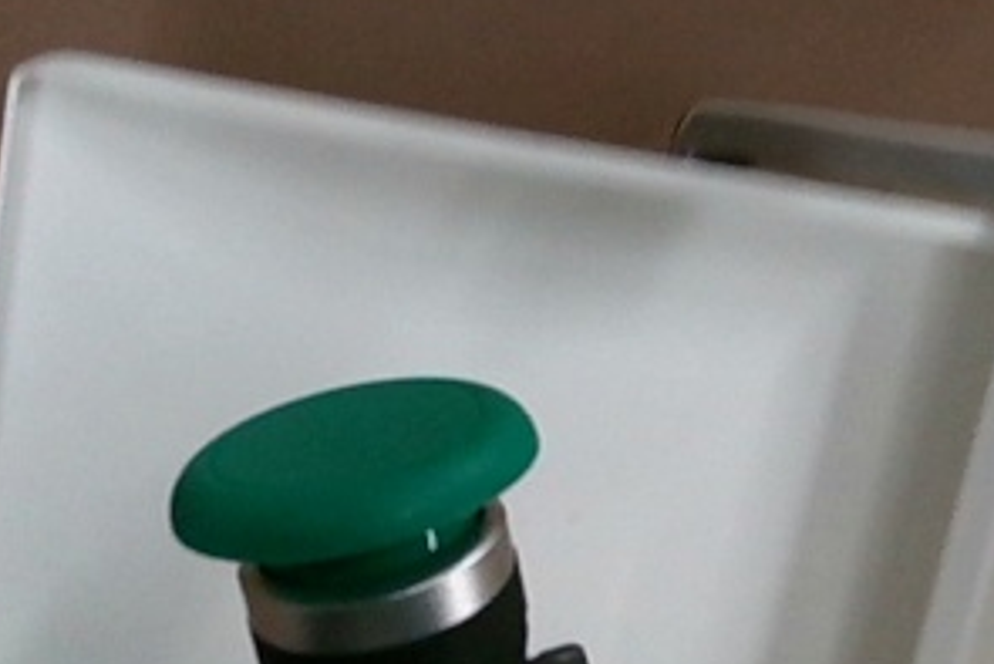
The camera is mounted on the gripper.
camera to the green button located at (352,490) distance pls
The distance between the lens and the green button located at (352,490) is 12.7 centimeters.
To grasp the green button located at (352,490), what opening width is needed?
The width across the green button located at (352,490) works out to 3.6 centimeters.
